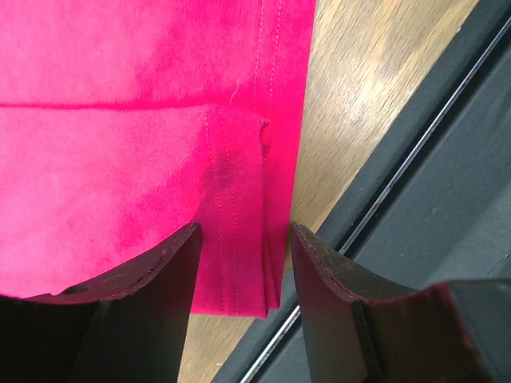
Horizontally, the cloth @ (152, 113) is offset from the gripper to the left.
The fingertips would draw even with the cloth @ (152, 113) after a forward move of 3.3 centimetres.
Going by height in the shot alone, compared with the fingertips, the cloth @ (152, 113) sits higher.
